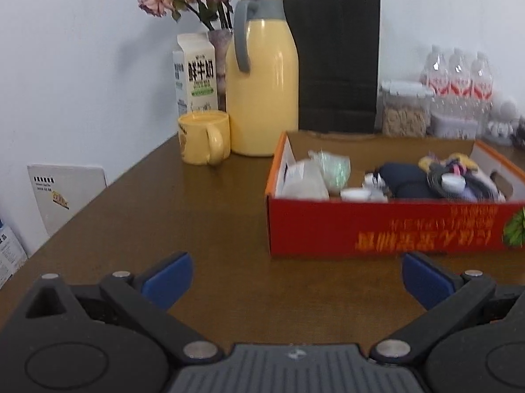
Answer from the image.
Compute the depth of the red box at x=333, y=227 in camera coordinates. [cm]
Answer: The estimated depth of the red box at x=333, y=227 from the camera is 31.3 centimeters.
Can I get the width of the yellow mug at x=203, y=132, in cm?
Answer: A gripper closing on the yellow mug at x=203, y=132 needs an opening of about 9.4 centimeters.
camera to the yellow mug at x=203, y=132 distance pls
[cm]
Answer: The distance between the lens and the yellow mug at x=203, y=132 is 54.1 centimeters.
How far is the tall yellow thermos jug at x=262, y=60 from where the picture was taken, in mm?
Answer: The estimated depth of the tall yellow thermos jug at x=262, y=60 from the camera is 545 millimeters.
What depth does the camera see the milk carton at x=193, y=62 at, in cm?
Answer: The milk carton at x=193, y=62 has a depth from the camera of 62.6 centimeters.
